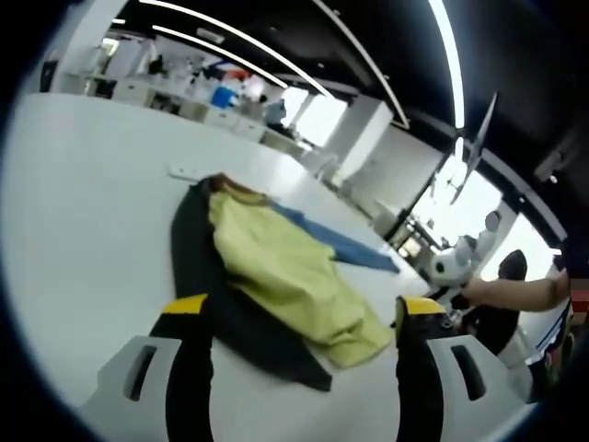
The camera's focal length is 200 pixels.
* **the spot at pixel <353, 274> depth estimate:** 0.375m.
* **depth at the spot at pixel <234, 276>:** 0.197m.
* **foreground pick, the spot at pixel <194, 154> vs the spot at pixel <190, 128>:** The spot at pixel <194, 154>.
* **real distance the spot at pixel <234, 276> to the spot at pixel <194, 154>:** 0.388m.
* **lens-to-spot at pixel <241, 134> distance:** 2.144m.
